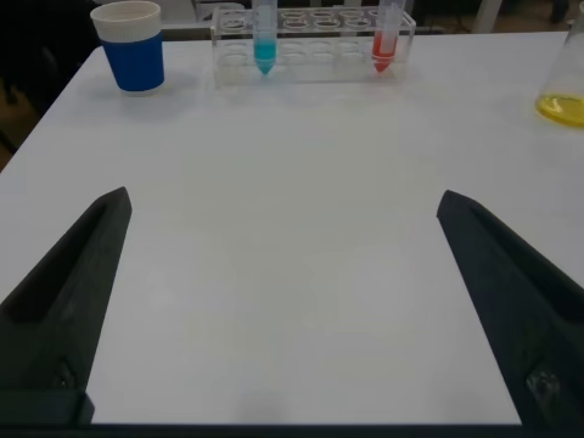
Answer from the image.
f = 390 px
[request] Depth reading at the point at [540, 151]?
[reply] 40.8 cm
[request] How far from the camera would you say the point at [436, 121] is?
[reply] 44.6 cm
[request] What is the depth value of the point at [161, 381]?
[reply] 22.0 cm
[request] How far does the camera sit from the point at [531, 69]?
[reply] 55.2 cm
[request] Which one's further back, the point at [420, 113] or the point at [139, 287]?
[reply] The point at [420, 113]
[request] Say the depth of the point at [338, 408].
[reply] 21.7 cm
